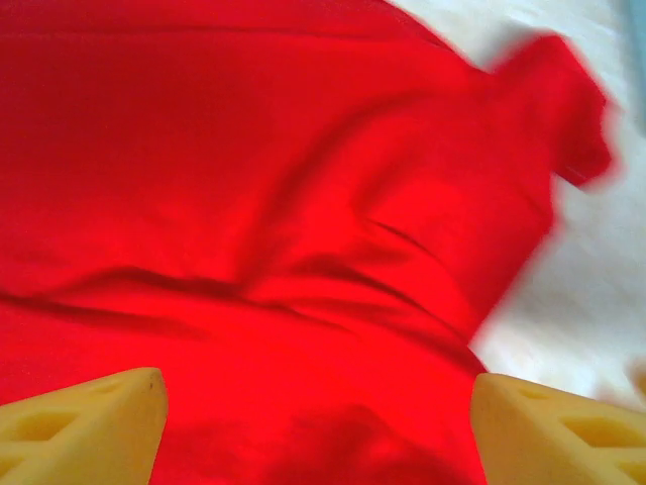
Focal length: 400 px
From the look of it, pixel 426,274 is 11 in from the camera.
The photo places pixel 30,182 at a depth of 8 in.
The depth of pixel 23,235 is 8 in.
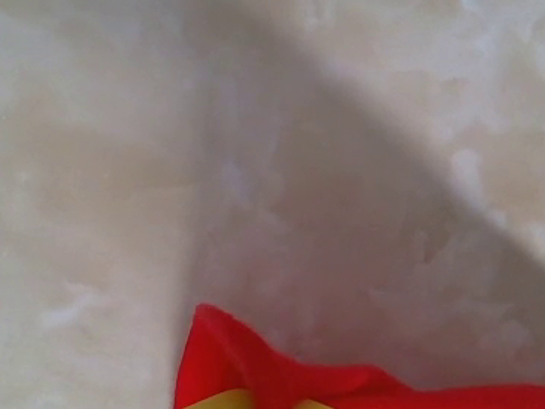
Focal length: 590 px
From the look of it, pixel 208,109 is 7 in from the camera.
The photo places pixel 89,56 at a depth of 6 in.
The depth of pixel 434,72 is 8 in.
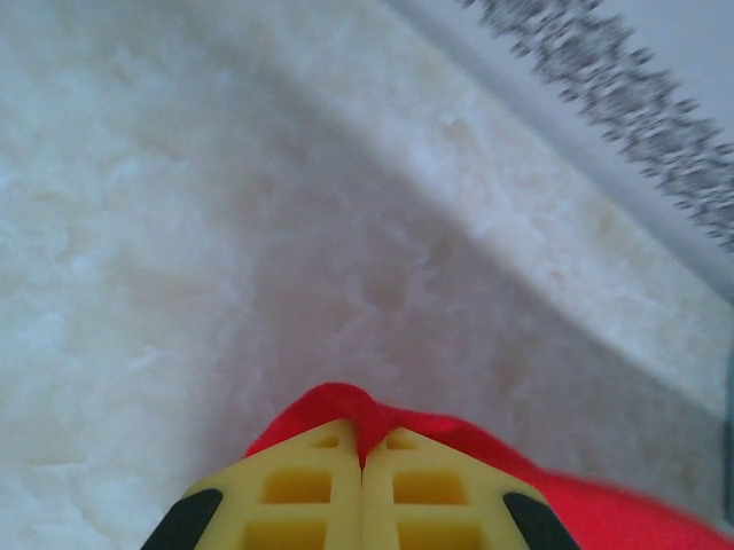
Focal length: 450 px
From the look of it, pixel 658,195 is 17 in from the camera.
The photo places pixel 541,103 at a depth of 15 in.
The depth of pixel 541,60 is 14 in.
